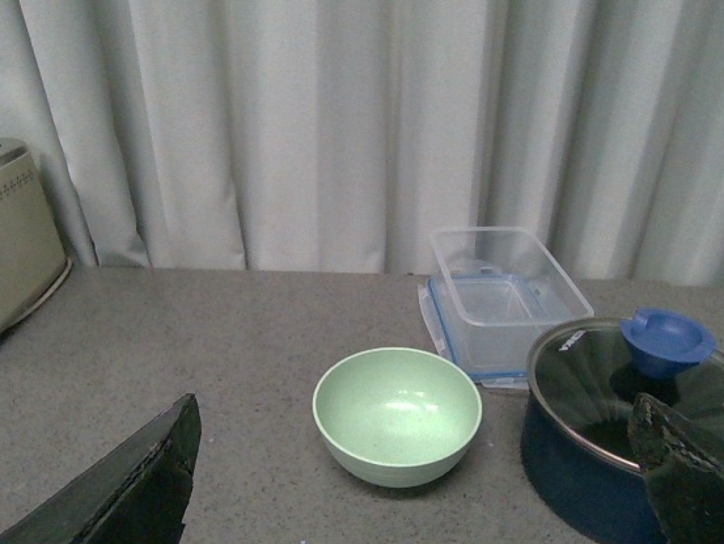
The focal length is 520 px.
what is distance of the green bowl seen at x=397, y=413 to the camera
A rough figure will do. ~460 millimetres
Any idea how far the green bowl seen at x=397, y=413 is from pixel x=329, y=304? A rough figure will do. ~210 millimetres
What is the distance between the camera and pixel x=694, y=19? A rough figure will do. ~558 millimetres
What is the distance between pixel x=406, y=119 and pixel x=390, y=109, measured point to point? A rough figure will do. ~22 millimetres
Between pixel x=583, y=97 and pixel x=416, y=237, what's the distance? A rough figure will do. ~259 millimetres
